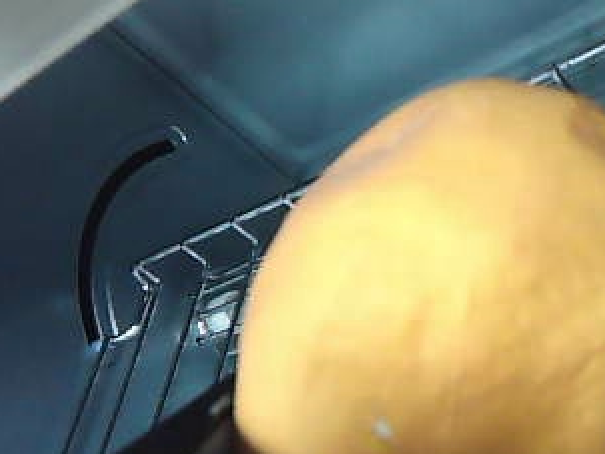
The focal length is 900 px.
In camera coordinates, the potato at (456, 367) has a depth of 0.096 m.
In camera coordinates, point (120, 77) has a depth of 0.380 m.
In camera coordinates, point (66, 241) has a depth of 0.374 m.
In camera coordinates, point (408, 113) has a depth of 0.116 m.
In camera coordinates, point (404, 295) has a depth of 0.098 m.
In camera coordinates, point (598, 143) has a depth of 0.108 m.
